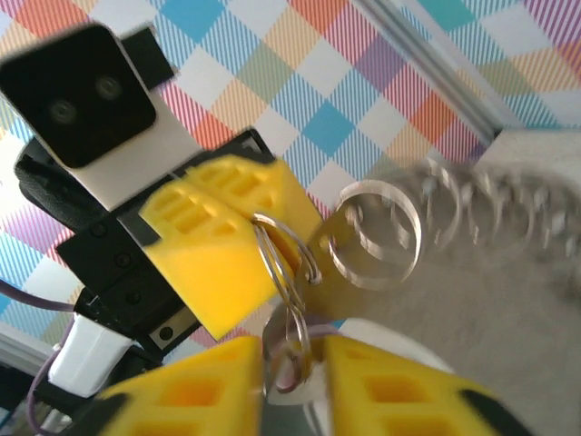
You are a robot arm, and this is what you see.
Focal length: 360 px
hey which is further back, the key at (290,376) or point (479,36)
point (479,36)
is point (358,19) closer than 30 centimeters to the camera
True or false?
False
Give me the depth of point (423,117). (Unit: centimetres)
79.7
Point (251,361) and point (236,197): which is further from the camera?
point (236,197)
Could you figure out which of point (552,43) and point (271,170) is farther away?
point (552,43)
